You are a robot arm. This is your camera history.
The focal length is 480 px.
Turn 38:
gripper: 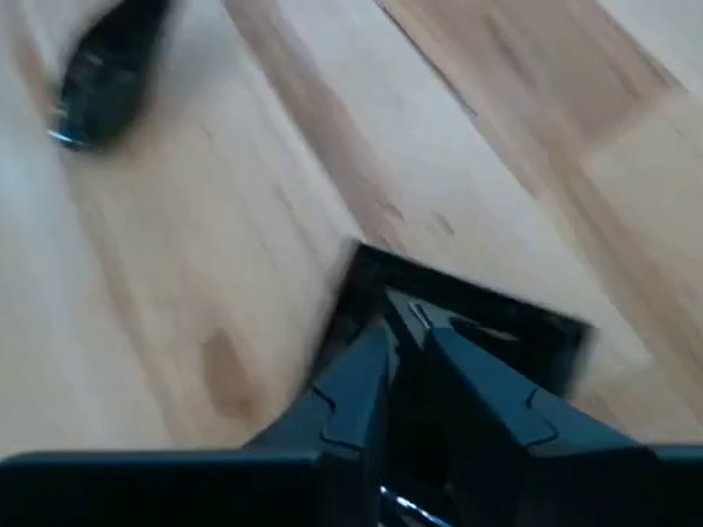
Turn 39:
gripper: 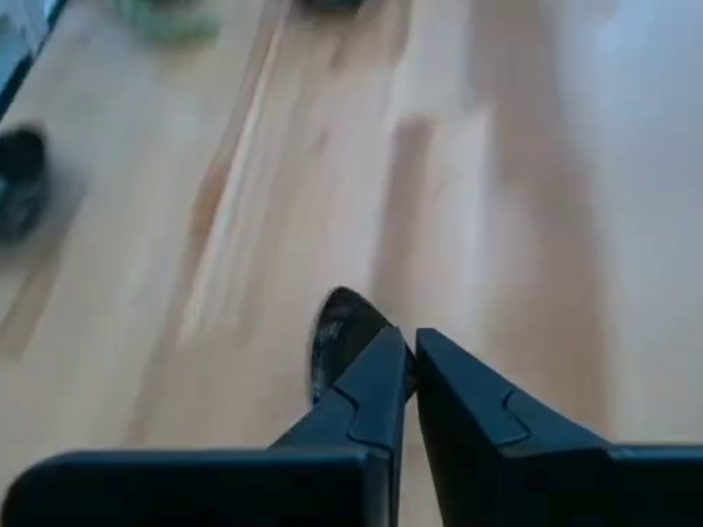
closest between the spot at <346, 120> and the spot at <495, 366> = spot at <495, 366>
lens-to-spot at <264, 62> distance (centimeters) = 28.4
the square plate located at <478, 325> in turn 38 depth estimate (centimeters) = 11.3
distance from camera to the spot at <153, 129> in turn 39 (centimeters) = 29.3
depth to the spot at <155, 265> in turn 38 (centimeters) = 17.7
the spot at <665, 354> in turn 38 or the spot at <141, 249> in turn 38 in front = spot at <665, 354> in turn 38
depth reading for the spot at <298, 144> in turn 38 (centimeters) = 15.6
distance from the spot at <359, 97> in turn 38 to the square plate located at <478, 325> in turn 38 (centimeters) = 8.1
